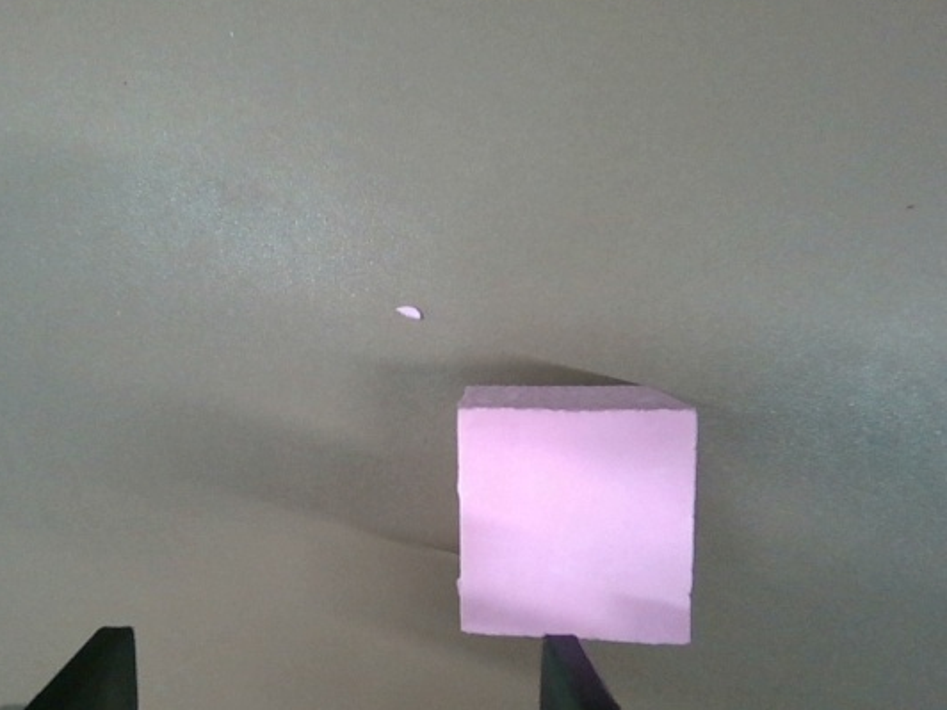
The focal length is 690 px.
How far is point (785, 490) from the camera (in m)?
0.22
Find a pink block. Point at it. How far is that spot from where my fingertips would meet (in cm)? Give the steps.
Where the fingertips would meet: pixel (339, 668), depth: about 16.4 cm
Pink block: pixel (577, 472), depth: about 17.6 cm
Ahead = object depth - fingertip depth = 17.6 - 16.4 = 1.2 cm
Right of the fingertips: about 6.0 cm
Down from the fingertips: about -4.6 cm
Distance = sqrt(ahead^2 + right^2 + down^2) = sqrt(1.2^2 + 6.0^2 + (-4.6)^2) = 7.7 cm
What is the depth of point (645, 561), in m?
0.18
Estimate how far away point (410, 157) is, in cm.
23.0
